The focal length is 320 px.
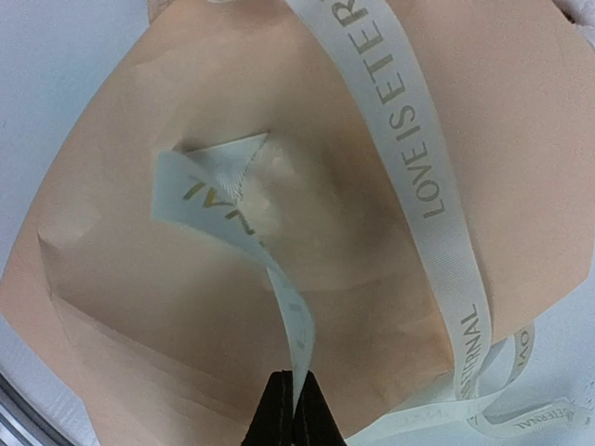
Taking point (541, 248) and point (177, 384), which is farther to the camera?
point (541, 248)

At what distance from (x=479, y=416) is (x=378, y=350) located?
0.423 feet

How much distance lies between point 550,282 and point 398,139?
0.119 metres

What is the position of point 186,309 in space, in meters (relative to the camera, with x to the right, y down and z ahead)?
(-0.039, 0.033, 0.114)

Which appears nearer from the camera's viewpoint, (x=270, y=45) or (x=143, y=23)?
(x=270, y=45)

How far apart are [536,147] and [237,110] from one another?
0.138m

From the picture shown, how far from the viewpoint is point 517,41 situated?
0.354ft

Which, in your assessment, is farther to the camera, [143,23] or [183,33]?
[143,23]

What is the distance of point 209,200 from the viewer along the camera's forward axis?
0.113m

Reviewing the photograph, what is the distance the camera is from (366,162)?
0.394ft

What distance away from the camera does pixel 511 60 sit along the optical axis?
0.110 metres

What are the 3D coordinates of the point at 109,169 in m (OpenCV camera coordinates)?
(-0.076, -0.022, 0.118)

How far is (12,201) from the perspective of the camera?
0.141m

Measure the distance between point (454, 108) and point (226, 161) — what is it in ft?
0.308

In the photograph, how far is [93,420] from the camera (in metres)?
0.114

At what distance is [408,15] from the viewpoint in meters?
0.106

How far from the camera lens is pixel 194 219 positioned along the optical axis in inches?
4.27

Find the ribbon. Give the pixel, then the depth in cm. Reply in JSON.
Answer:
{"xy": [423, 167], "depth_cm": 11.9}
